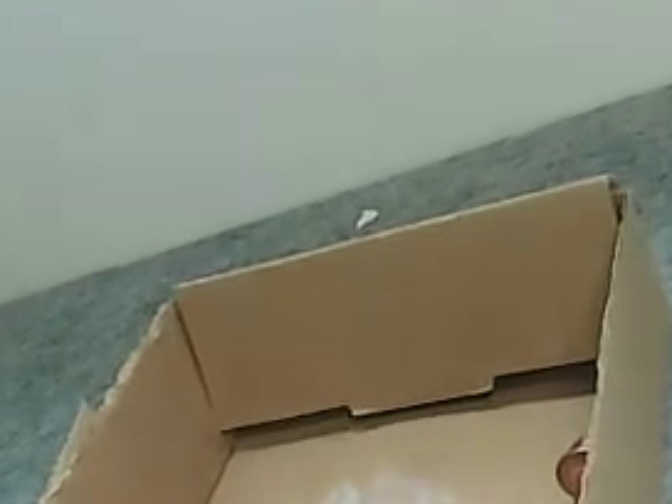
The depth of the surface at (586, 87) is 45 centimeters.
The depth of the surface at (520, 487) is 29 centimeters.
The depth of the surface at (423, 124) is 48 centimeters.
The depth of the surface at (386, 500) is 32 centimeters.
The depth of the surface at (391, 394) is 34 centimeters.
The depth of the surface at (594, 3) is 43 centimeters.
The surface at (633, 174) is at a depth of 40 centimeters.
